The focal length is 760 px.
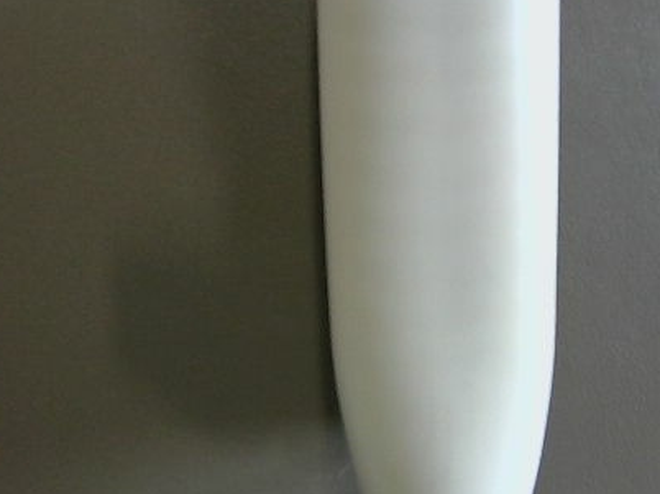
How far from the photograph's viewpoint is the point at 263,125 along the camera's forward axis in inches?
7.13

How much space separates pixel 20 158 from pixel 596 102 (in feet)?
0.451

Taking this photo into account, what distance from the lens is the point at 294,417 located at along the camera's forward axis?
0.627ft

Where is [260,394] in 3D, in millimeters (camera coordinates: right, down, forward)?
(-17, 36, 191)

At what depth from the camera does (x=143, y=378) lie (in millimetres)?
193

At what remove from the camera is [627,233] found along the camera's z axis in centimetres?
17.8

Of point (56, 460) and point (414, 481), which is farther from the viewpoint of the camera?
point (56, 460)

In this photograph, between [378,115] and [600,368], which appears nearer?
[378,115]

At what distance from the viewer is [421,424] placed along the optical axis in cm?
11.5

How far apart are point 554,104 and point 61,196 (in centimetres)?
12.2

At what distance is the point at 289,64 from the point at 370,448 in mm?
95

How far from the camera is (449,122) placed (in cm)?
11.1

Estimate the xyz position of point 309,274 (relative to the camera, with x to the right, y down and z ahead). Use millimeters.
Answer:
(-5, 7, 185)

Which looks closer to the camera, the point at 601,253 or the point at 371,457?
the point at 371,457

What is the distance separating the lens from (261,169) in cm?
18.3

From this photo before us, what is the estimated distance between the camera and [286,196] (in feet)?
0.601

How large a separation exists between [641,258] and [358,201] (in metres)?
0.093

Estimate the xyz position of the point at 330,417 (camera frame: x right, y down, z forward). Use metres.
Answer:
(0.000, 0.042, 0.190)

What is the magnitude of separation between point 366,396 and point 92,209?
0.097 m

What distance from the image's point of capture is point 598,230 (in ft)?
0.584

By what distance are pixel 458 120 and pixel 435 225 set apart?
0.63 inches
